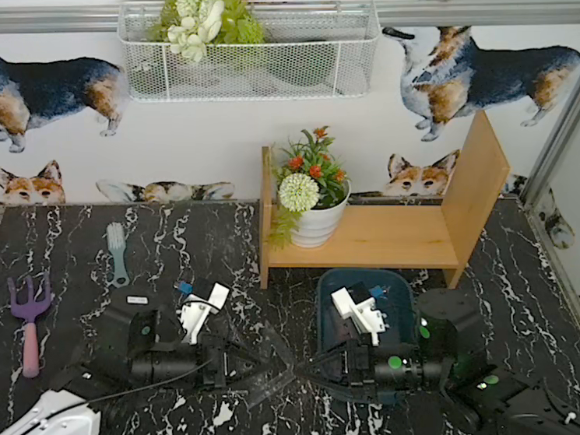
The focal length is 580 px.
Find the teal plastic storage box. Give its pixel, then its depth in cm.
(391, 287), 101.9 cm
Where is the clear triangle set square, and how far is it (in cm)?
(294, 376), 98.1 cm
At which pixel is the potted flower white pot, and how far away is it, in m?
(314, 191), 0.941 m
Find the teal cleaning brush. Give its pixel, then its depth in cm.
(116, 236), 117.4 cm
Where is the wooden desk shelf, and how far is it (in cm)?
(447, 235), 109.1 cm
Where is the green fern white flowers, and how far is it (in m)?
(202, 14), 0.804 m
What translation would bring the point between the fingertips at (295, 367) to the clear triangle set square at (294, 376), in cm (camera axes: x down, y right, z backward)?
6.0, 2.3, -23.1
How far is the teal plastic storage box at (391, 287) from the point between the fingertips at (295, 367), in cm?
34.4
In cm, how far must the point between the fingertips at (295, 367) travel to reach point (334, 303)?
9.9
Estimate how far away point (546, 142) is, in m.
1.171
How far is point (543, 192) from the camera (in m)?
1.234
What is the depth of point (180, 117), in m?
1.121
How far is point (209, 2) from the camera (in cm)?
79.9
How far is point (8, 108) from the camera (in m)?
1.095
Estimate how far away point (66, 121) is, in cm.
111.9
